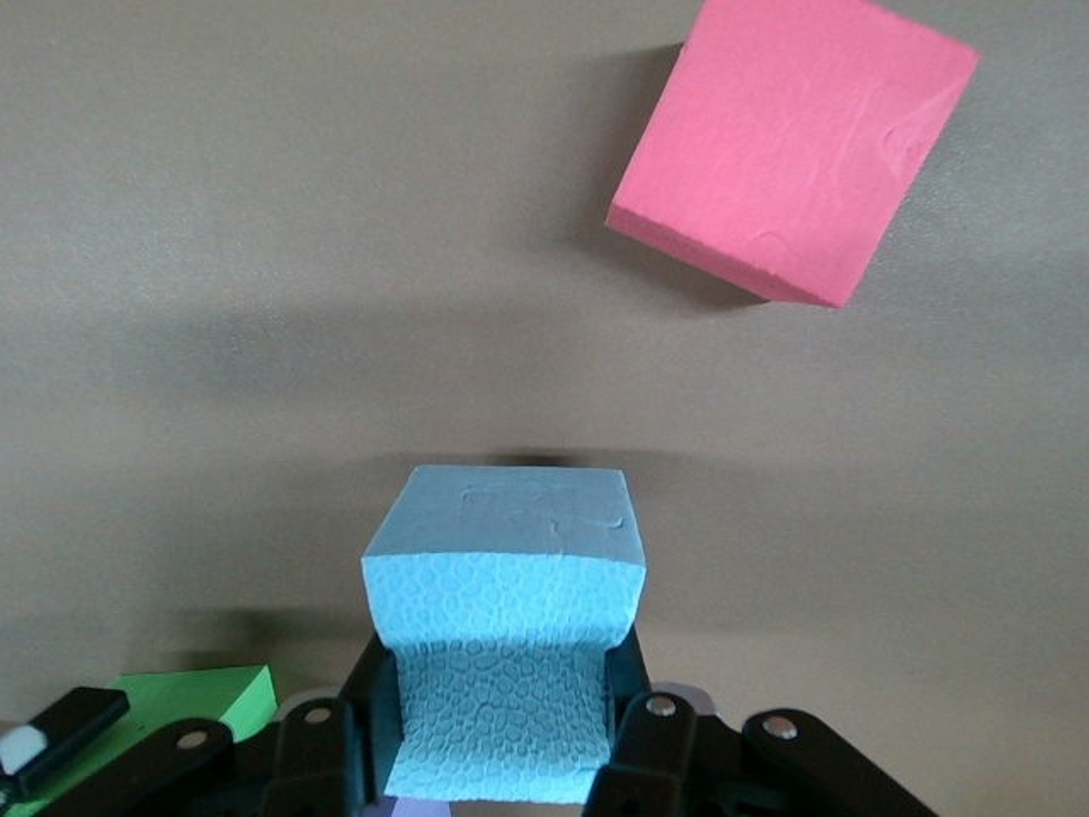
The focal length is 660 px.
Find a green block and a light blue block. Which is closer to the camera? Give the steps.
Green block: at (235, 697), depth ≈ 22.2 cm
Light blue block: at (504, 574), depth ≈ 13.6 cm
Comparison: 13.6 < 22.2
Closer: light blue block
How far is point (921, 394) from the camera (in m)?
0.213
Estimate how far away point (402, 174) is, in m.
0.207
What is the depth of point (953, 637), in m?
0.229
